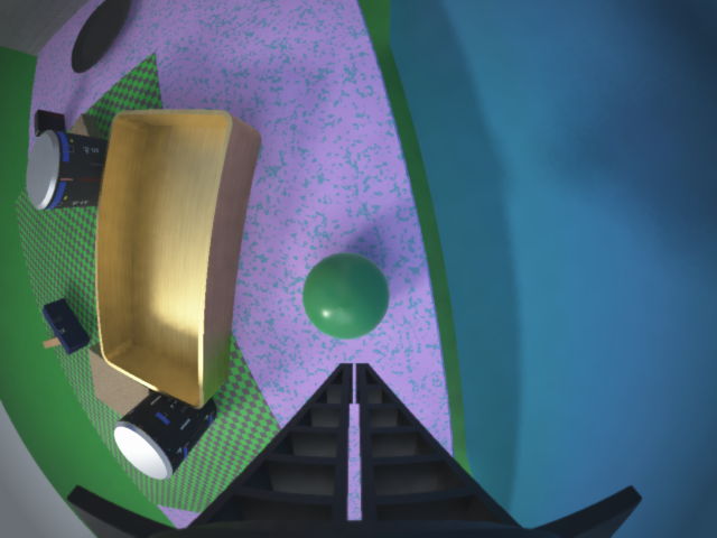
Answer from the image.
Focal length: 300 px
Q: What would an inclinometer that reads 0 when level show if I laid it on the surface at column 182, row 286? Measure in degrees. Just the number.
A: 0
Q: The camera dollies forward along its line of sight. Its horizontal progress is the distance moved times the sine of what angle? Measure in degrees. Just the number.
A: 12
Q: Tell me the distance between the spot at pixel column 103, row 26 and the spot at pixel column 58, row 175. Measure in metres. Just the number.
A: 0.30
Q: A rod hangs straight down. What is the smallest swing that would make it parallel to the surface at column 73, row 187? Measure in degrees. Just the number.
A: 0
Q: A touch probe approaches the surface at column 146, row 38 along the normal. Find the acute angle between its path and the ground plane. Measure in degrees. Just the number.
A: 90
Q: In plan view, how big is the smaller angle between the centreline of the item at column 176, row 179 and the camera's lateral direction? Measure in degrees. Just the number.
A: 77
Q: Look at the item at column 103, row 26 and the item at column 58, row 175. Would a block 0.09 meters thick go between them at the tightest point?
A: yes
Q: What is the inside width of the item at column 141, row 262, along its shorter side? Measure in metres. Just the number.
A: 0.14
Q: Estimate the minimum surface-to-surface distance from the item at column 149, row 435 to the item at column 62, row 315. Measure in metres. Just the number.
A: 0.16
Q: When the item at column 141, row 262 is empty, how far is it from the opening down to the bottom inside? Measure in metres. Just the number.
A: 0.05
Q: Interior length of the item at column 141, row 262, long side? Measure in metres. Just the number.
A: 0.25
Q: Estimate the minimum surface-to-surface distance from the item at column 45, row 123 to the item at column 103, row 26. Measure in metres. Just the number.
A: 0.06
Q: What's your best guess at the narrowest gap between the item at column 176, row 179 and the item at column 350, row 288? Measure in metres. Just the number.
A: 0.07
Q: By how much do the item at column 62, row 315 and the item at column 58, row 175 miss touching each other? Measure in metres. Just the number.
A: 0.19
